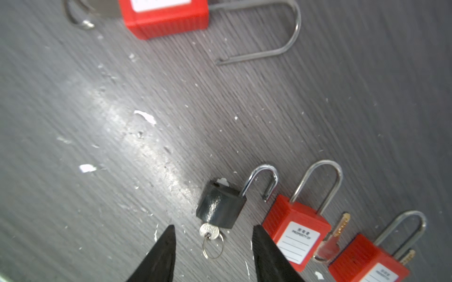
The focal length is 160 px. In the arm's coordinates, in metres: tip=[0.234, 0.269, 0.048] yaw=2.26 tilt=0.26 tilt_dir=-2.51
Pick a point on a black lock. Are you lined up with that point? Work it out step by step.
Black lock: at (223, 201)
Going straight down, the gripper lands at: (213, 205)
Error right in the picture ≈ 0.008 m
Error up in the picture ≈ 0.004 m
Picture right, in the arm's axes = (cos(yaw), sin(yaw)) = (cos(2.26), sin(2.26)) = (-0.636, 0.772)
Picture up, in the arm's axes = (-sin(yaw), cos(yaw)) = (-0.772, -0.636)
Move = error right × picture right + error up × picture up = 0.008 × (-0.636, 0.772) + 0.004 × (-0.772, -0.636) = (-0.008, 0.004) m
Goal = tip + move = (0.234, 0.269) + (-0.008, 0.004) = (0.226, 0.273) m
Distance to move = √((-0.008)² + 0.004²) = 0.009 m
Lined up (within 0.02 m)? 0.009 < 0.02, so yes
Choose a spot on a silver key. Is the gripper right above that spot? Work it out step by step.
Silver key: at (209, 230)
Going straight down, the gripper lands at: (213, 205)
Error right in the picture ≈ -0.003 m
Error up in the picture ≈ -0.031 m
Picture right, in the arm's axes = (cos(yaw), sin(yaw)) = (cos(2.26), sin(2.26)) = (-0.636, 0.772)
Picture up, in the arm's axes = (-sin(yaw), cos(yaw)) = (-0.772, -0.636)
Move = error right × picture right + error up × picture up = -0.003 × (-0.636, 0.772) + (-0.031) × (-0.772, -0.636) = (0.026, 0.017) m
Goal = tip + move = (0.234, 0.269) + (0.026, 0.017) = (0.260, 0.286) m
Distance to move = √(0.026² + 0.017²) = 0.031 m
Lined up (within 0.02 m)? 0.031 ≥ 0.02, so no
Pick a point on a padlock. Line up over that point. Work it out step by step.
Padlock: at (363, 263)
Going straight down, the gripper lands at: (213, 205)
Error right in the picture ≈ 0.128 m
Error up in the picture ≈ -0.054 m
Picture right, in the arm's axes = (cos(yaw), sin(yaw)) = (cos(2.26), sin(2.26)) = (-0.636, 0.772)
Picture up, in the arm's axes = (-sin(yaw), cos(yaw)) = (-0.772, -0.636)
Move = error right × picture right + error up × picture up = 0.128 × (-0.636, 0.772) + (-0.054) × (-0.772, -0.636) = (-0.040, 0.133) m
Goal = tip + move = (0.234, 0.269) + (-0.040, 0.133) = (0.194, 0.402) m
Distance to move = √((-0.040)² + 0.133²) = 0.139 m
Lined up already (within 0.02 m)? 0.139 ≥ 0.02, so no
